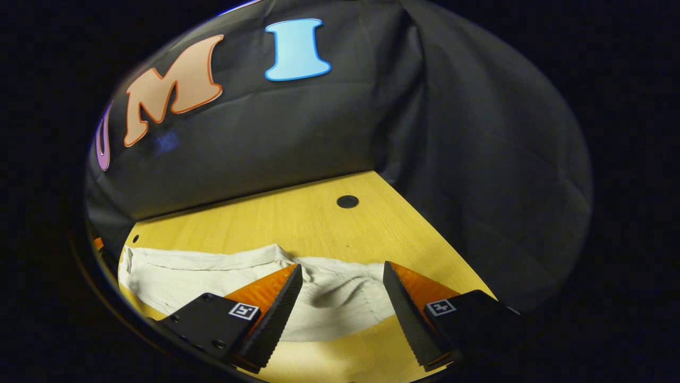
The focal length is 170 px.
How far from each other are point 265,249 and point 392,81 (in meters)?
0.543

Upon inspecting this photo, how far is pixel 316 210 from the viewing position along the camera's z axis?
39.4 centimetres

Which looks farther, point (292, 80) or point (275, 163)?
point (275, 163)

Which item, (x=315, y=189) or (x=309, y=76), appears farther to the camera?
(x=315, y=189)

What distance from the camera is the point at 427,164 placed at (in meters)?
0.522

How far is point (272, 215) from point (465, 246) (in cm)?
64.1

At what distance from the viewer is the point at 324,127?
375 mm

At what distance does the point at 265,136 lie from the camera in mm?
333

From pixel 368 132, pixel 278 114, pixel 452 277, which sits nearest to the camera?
pixel 452 277

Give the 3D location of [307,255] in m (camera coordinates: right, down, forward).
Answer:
(-0.060, 0.121, 0.285)

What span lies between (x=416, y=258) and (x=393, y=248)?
4.8 cm

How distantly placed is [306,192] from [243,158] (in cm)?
19.7

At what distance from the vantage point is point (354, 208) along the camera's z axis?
15.80 inches

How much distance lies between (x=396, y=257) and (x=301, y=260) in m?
0.167

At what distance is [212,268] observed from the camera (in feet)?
0.746

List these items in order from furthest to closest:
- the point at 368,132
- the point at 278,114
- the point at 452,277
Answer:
the point at 368,132, the point at 278,114, the point at 452,277

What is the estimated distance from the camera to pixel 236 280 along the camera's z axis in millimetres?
217

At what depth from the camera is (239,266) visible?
0.804 ft

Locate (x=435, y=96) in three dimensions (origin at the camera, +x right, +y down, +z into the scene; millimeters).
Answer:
(291, -346, 374)

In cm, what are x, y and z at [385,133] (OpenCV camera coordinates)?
(13.3, -20.7, 45.8)

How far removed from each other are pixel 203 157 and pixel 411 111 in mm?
593

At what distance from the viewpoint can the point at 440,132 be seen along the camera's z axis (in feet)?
1.430

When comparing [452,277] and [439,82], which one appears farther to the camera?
[439,82]
